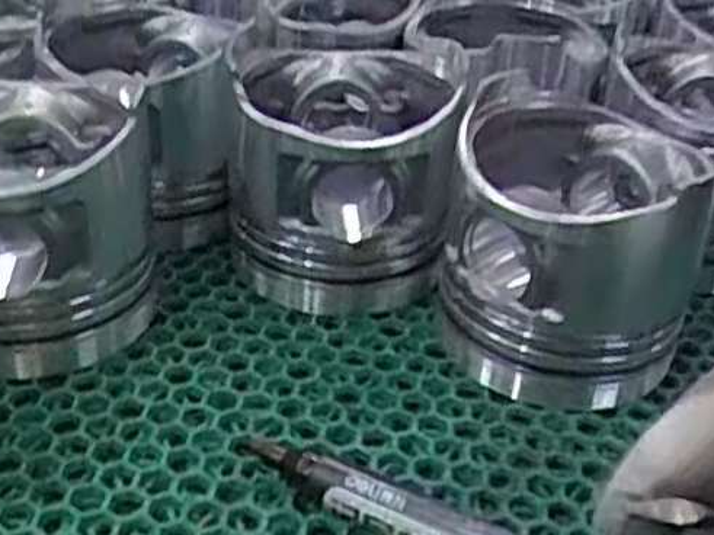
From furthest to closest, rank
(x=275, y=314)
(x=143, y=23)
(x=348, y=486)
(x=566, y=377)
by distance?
(x=143, y=23) → (x=275, y=314) → (x=566, y=377) → (x=348, y=486)

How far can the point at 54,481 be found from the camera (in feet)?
1.01

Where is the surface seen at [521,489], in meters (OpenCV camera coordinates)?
(0.052, 0.070, 0.320)

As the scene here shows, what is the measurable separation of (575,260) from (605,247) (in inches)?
0.43

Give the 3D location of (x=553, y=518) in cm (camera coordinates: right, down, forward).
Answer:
(6.1, 7.7, 31.1)

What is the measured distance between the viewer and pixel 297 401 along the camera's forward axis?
34.6 centimetres

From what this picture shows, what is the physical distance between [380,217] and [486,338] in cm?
5.8

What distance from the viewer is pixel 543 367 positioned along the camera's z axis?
1.119ft

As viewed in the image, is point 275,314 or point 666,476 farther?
point 275,314

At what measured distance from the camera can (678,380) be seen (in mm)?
370

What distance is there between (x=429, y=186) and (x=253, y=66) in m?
0.08

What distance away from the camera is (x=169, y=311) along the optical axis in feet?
1.26

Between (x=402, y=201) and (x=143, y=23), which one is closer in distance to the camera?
(x=402, y=201)

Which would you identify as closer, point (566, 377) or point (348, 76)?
point (566, 377)

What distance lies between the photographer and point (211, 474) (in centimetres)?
31.6

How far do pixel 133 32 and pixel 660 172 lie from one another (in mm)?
237

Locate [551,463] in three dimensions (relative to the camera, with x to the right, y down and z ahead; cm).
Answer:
(6.4, 6.4, 33.0)

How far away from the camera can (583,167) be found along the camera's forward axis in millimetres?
373

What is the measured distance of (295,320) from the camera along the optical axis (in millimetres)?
385

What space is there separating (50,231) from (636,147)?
20.4 centimetres

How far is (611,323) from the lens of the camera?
0.35m

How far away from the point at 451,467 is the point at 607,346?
0.217 ft

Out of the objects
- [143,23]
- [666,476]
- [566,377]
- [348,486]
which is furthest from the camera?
[143,23]
